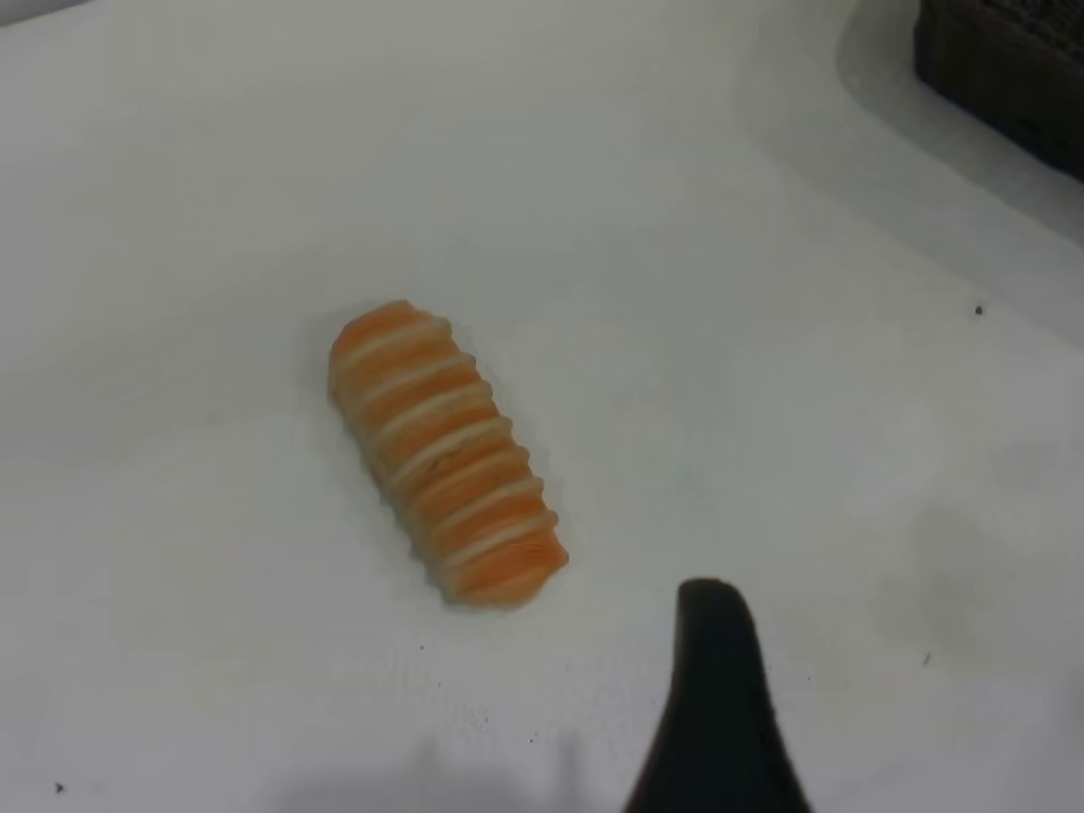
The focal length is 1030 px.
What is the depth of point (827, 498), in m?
0.494
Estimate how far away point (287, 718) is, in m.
0.438
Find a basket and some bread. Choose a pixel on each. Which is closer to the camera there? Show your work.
Basket: at (1008, 68), depth ≈ 53.5 cm
Bread: at (442, 453), depth ≈ 43.9 cm
Depths: 43.9 < 53.5
Closer: bread
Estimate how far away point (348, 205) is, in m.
0.518
